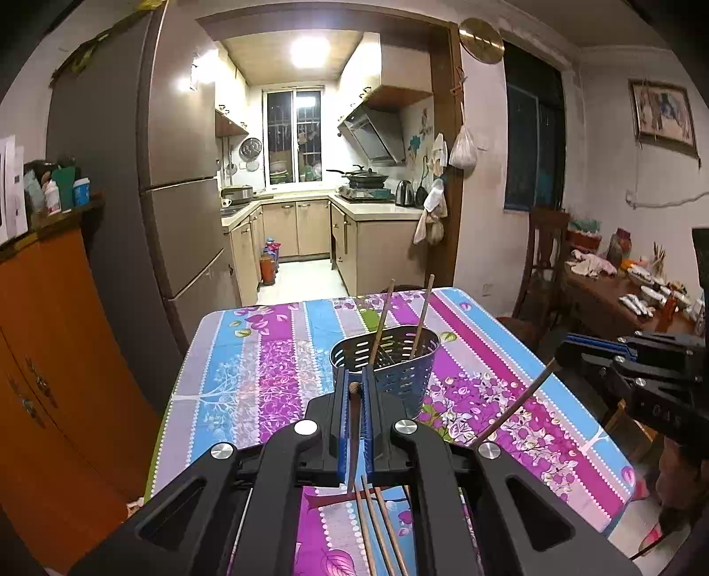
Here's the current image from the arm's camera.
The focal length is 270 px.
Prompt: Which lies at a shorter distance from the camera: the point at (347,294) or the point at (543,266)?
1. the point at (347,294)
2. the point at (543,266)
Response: 2.

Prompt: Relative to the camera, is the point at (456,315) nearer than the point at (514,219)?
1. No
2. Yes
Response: 2.

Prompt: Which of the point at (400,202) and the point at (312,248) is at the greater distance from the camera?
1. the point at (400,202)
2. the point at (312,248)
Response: 2.

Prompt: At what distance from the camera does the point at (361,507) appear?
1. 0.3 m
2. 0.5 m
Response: 1.

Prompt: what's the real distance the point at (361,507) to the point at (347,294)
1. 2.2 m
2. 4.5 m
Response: 1.

